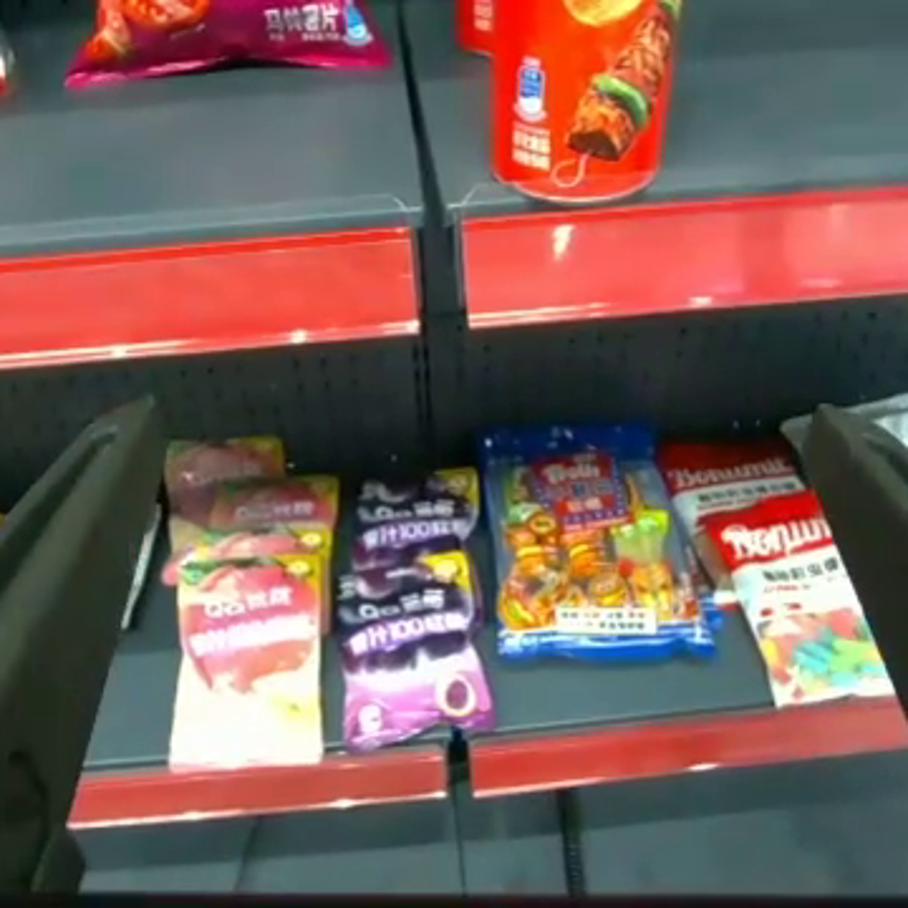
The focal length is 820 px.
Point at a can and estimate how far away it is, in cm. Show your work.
Position in the image: (583, 64)
Endpoints: (493, 100), (667, 100)
Apparent size = 667 - 493 = 174 px
Physical size ≈ 6.2 cm
Depth = focal length × physical size / apparent size = 820 × 6.2 / 174 = 29.2 cm
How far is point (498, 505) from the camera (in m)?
0.699
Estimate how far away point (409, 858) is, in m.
0.918
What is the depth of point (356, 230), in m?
0.298
